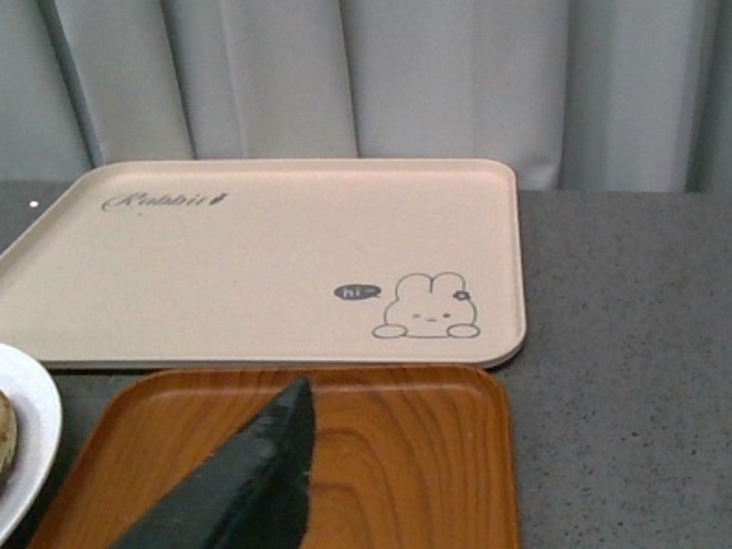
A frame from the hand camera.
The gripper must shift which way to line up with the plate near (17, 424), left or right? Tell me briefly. The answer is left.
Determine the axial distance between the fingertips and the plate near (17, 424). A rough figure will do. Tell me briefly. 199 mm ahead.
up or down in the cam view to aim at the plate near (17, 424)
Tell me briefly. Move the hand down.
